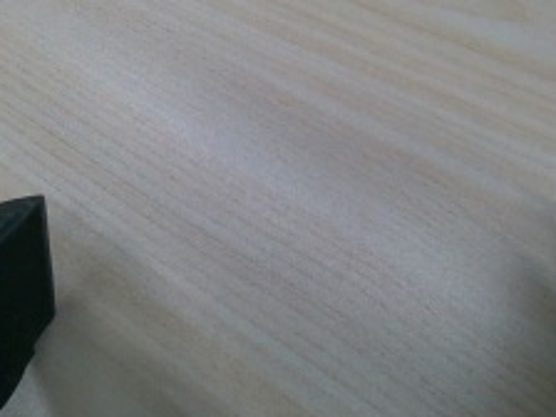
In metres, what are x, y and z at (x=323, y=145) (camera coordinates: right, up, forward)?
(0.010, 0.013, 0.113)

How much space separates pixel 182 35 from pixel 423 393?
0.090m

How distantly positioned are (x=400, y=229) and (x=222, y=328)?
0.039 metres

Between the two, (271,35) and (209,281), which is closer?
(209,281)

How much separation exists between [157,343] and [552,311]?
0.071 meters

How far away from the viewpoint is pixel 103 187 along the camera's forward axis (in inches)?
4.23

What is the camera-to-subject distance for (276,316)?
0.324ft

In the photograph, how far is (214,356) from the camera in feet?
0.314

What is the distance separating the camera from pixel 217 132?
113mm

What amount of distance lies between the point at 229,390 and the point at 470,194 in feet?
0.196

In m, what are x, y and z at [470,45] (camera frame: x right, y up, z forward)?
(0.044, 0.038, 0.125)

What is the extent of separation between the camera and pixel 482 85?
120 millimetres

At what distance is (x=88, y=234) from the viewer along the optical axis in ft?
0.340

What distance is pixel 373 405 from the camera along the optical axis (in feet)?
0.307

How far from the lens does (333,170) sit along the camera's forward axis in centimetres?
11.1

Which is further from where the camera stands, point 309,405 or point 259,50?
point 259,50

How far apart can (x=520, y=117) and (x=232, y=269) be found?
70 mm

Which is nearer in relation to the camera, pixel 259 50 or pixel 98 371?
pixel 98 371

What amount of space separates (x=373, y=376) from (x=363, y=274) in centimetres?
1.8

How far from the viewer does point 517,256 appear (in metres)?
0.105

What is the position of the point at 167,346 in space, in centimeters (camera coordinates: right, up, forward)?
(-2.0, -2.4, 9.6)
